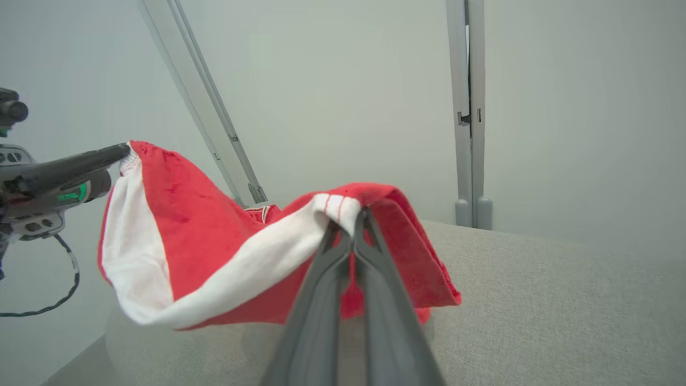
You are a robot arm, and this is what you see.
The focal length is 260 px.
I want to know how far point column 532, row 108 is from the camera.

22.6 inches

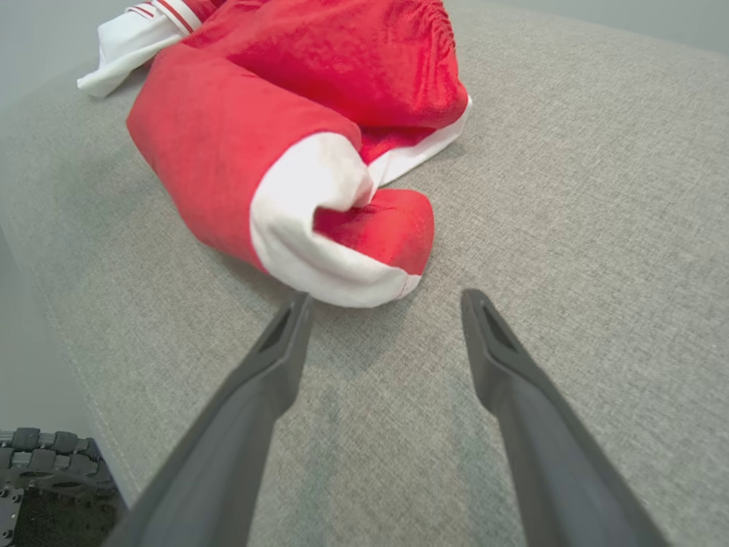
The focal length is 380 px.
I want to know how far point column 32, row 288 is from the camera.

8.8 inches

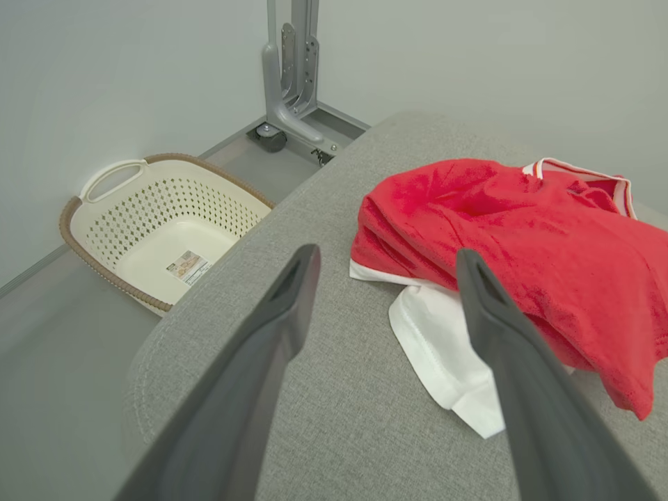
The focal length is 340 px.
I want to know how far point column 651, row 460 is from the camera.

7.9 inches

